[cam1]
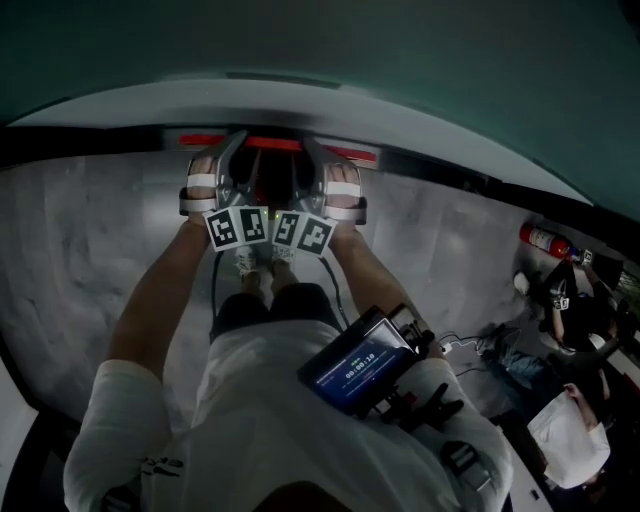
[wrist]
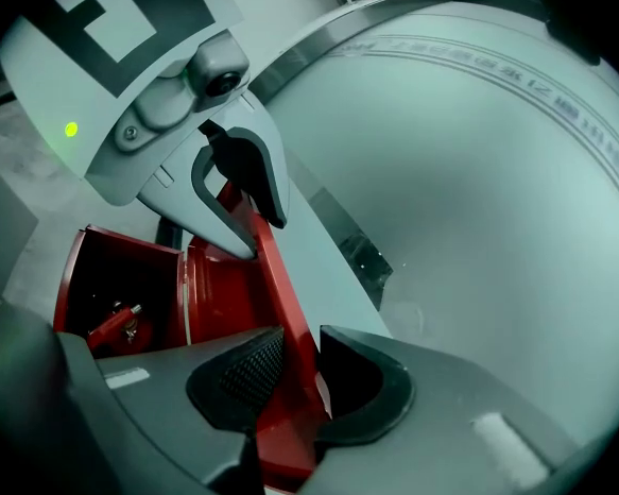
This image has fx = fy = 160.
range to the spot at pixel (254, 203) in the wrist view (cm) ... 13.2
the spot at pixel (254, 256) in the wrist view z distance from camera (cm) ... 11.4
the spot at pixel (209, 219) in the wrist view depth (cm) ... 7.8
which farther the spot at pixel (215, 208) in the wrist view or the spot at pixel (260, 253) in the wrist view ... spot at pixel (260, 253) in the wrist view
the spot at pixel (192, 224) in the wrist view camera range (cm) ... 7.1
